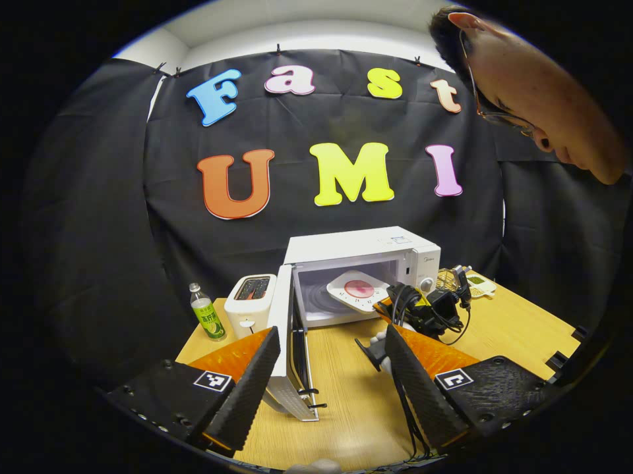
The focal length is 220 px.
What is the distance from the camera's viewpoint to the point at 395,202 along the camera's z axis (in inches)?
33.00

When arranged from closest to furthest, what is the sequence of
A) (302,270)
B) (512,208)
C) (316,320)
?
(302,270) < (316,320) < (512,208)

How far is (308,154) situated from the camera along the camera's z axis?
76.7 cm

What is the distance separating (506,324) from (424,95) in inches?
46.08

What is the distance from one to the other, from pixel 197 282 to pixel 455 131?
4.688ft

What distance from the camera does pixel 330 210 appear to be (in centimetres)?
82.1

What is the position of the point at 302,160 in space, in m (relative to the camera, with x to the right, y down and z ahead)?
(-0.060, -0.337, 0.768)

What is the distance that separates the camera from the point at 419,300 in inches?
12.16

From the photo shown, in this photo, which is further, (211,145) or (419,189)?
(419,189)

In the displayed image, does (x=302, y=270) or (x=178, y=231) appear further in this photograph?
(x=178, y=231)

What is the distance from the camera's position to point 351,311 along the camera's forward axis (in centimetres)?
54.7

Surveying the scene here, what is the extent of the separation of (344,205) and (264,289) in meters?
0.498

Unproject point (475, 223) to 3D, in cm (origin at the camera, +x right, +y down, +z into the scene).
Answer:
(77.9, -8.1, 82.7)

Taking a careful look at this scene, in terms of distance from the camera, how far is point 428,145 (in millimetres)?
790

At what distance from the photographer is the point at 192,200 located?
2.308ft

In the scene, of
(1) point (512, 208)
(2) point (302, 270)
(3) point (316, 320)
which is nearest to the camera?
(2) point (302, 270)

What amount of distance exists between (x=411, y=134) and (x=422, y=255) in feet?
2.265

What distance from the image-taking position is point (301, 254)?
20.36 inches

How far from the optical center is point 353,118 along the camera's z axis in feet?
2.478

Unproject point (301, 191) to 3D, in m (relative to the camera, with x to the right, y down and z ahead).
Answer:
(-0.059, -0.196, 0.789)

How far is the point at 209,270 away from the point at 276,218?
1.189ft

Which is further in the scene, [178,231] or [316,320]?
[178,231]

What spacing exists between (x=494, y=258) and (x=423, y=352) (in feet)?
3.879
